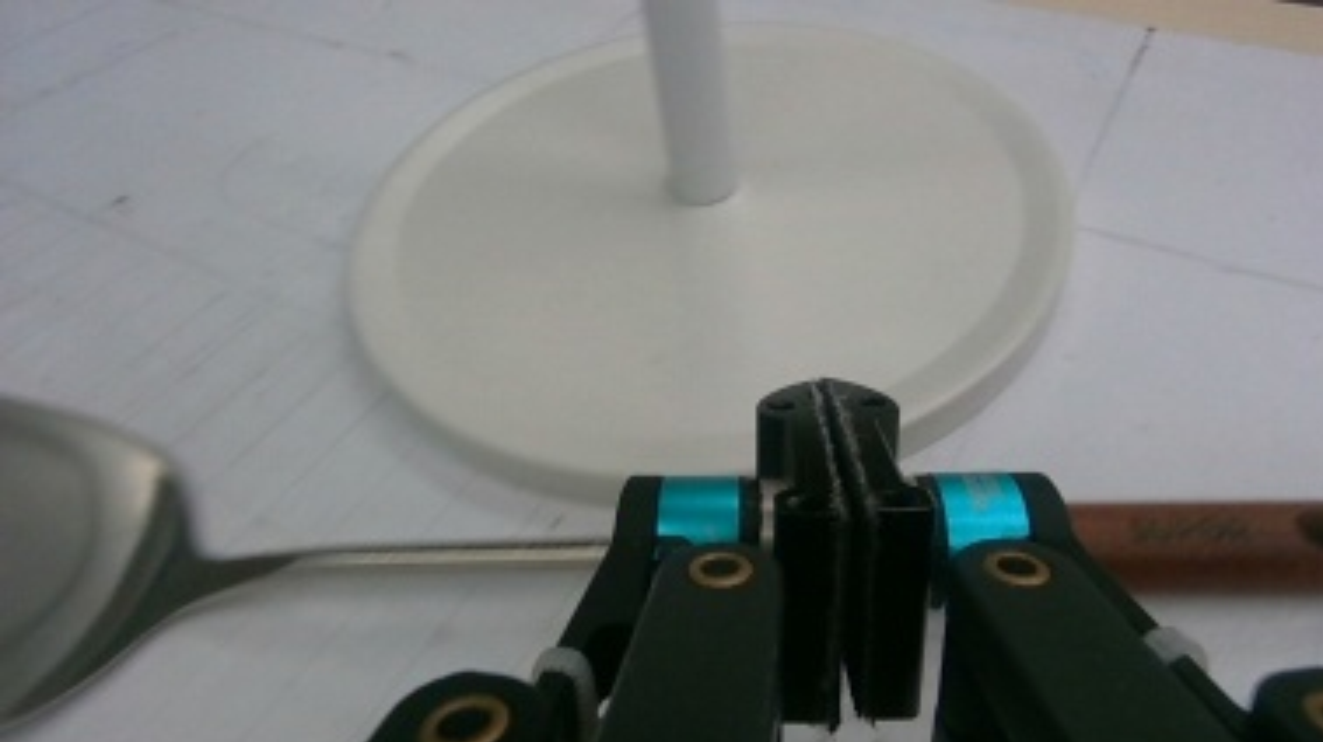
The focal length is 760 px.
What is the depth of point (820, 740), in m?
0.138
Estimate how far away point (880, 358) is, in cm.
18.0
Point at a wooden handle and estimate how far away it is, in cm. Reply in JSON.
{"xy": [1181, 547], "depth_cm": 14.0}
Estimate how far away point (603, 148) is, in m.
0.243
